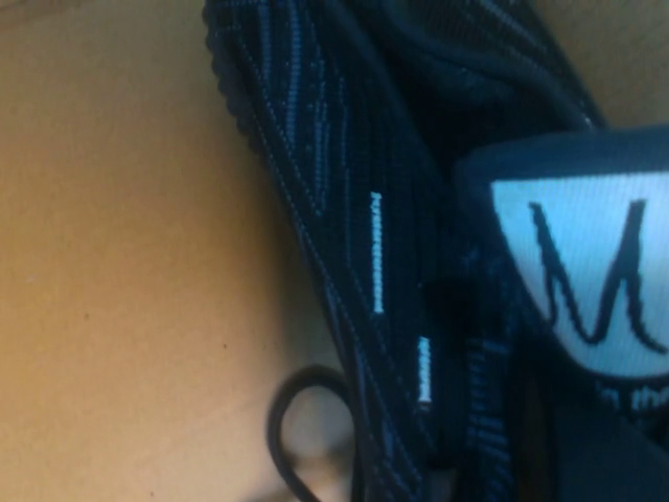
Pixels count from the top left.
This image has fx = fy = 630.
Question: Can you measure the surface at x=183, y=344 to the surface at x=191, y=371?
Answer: 0.9 cm

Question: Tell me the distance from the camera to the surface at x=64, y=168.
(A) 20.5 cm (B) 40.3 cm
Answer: (A)

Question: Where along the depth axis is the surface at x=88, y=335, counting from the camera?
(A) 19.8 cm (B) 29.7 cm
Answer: (A)

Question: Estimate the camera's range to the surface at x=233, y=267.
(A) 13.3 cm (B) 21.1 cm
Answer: (B)

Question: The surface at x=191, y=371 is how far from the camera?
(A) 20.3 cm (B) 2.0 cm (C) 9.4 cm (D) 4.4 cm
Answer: (A)

